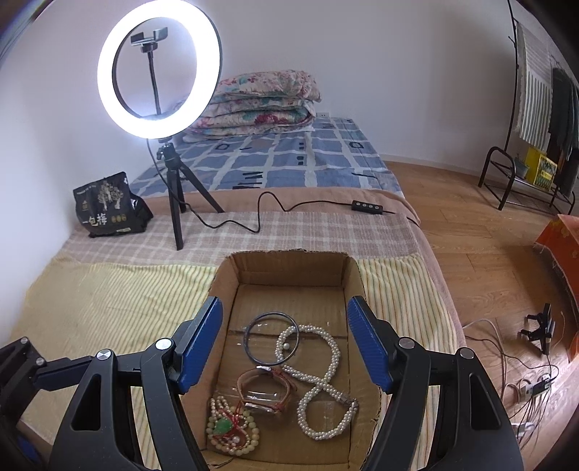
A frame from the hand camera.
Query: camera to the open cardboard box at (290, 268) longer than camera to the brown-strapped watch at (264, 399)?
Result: Yes.
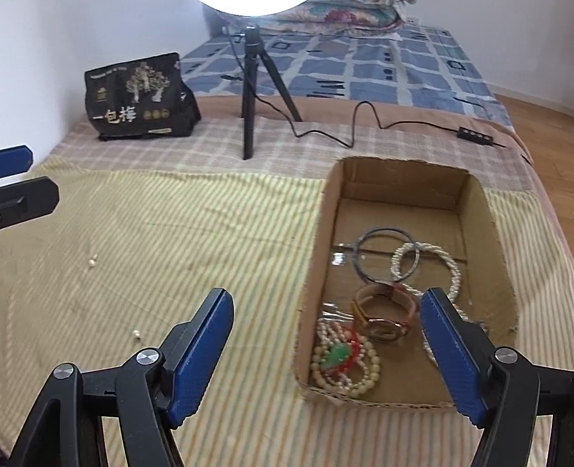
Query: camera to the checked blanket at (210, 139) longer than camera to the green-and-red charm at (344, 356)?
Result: Yes.
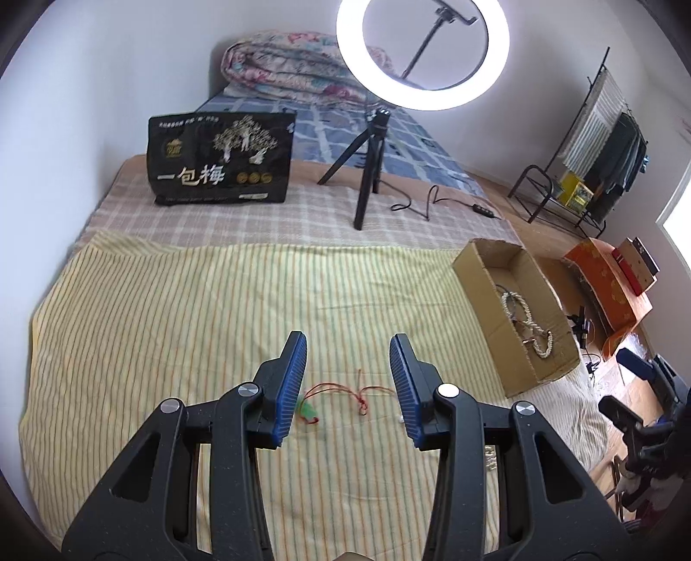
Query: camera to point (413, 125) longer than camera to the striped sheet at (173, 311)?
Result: Yes.
